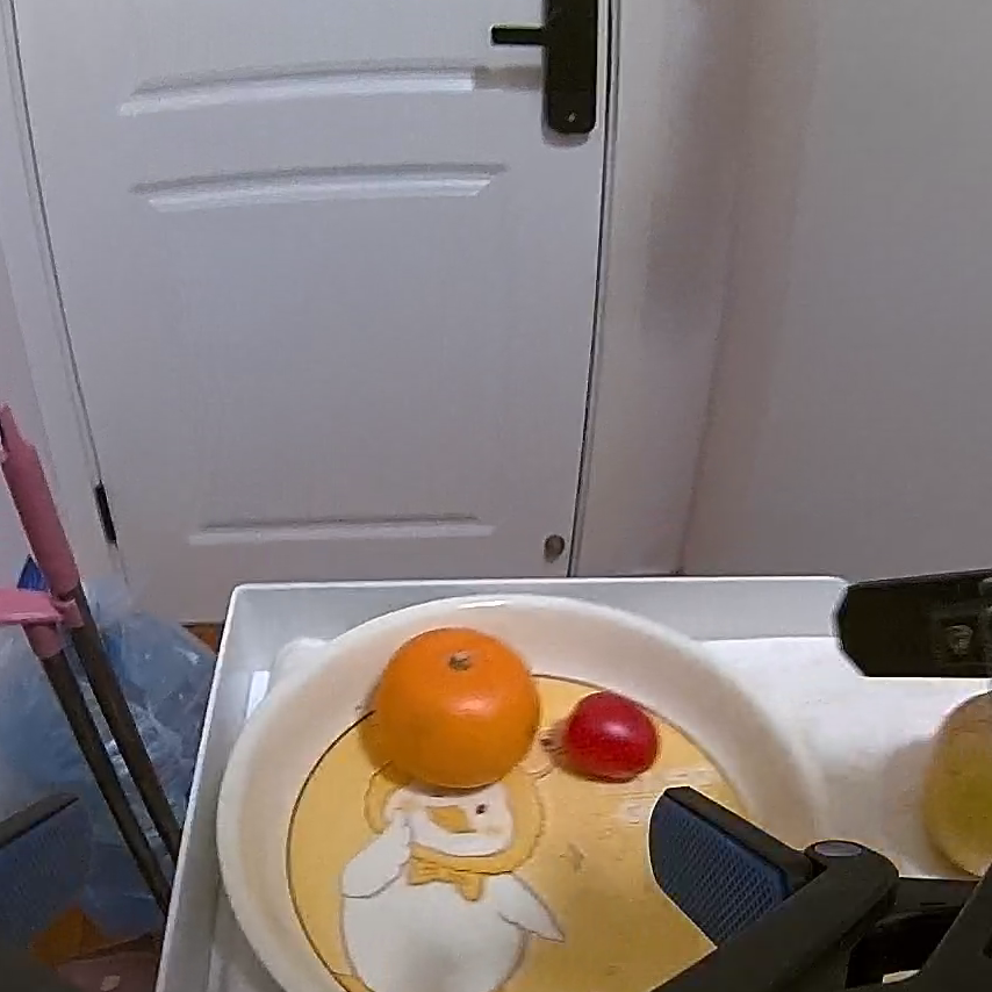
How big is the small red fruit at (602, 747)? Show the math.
Physical span ≈ 3.4 cm
Opposite edges: (578, 775), (640, 705)
Apparent span = √((640 − 578)² + (775 − 705)²) = 94 px
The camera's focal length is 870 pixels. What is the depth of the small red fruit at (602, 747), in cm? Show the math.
Distance from the camera = focal length × physical span / apparent span = 870 × 3.4 / 94 = 31.5 cm
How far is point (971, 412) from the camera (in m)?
0.60
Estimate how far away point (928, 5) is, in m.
0.51
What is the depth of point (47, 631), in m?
0.49
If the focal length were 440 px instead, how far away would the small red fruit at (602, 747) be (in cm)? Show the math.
Distance from the camera = focal length × physical span / apparent span = 440 × 3.4 / 94 = 15.9 cm
